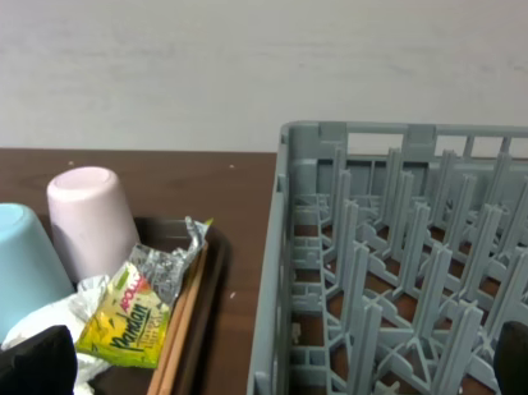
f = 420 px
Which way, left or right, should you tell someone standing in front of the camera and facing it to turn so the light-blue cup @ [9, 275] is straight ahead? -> Right.
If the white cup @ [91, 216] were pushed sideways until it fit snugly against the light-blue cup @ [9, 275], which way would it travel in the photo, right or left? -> Left.
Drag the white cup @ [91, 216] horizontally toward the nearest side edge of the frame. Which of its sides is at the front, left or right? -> Left.
